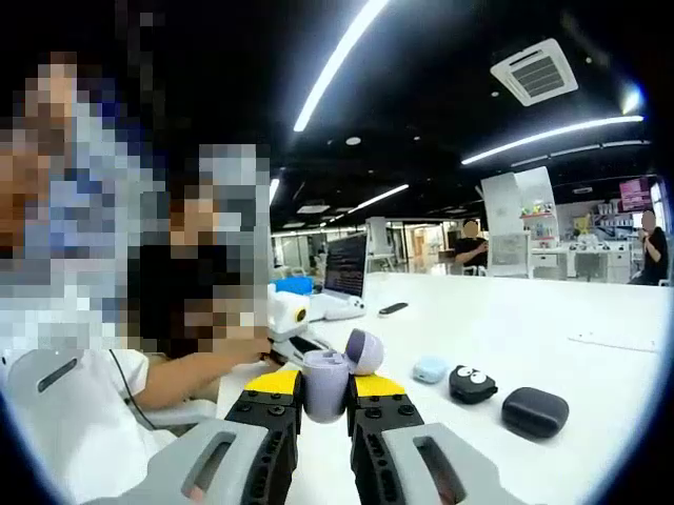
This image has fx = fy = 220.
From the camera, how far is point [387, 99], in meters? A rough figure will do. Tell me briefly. The z-distance from the camera to point [387, 99] is 1.99 meters.
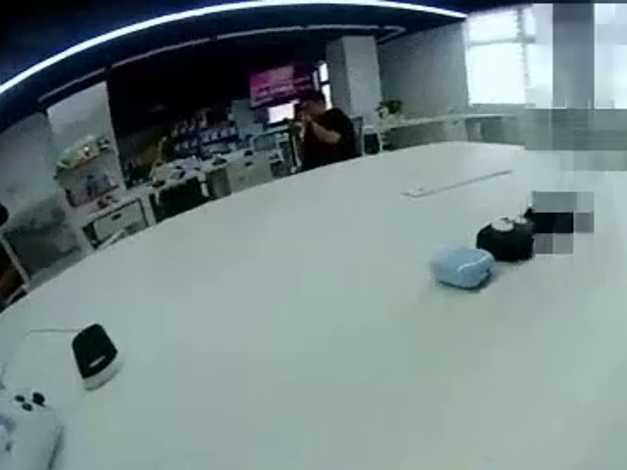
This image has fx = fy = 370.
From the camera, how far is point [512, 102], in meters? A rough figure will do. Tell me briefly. The z-distance from the camera to point [512, 102] is 4.32 meters.
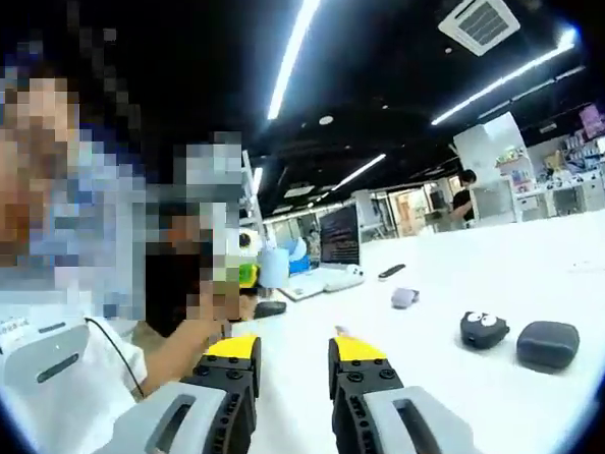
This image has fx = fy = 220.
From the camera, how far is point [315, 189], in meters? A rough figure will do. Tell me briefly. The z-distance from the camera to point [315, 189] is 5.81 meters.
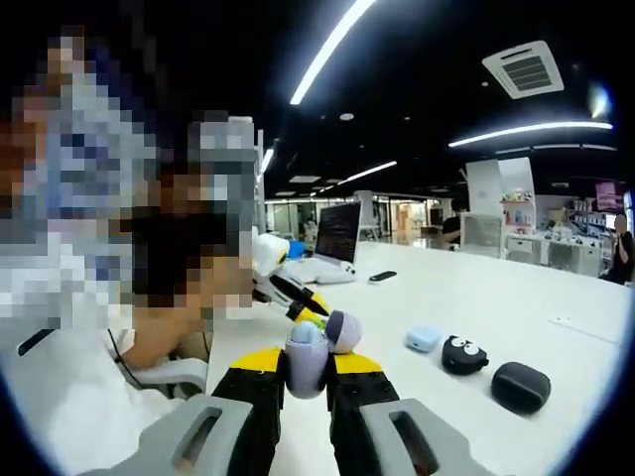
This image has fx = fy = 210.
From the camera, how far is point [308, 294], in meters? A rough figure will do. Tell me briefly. The z-distance from the camera to point [308, 294] is 0.39 meters.
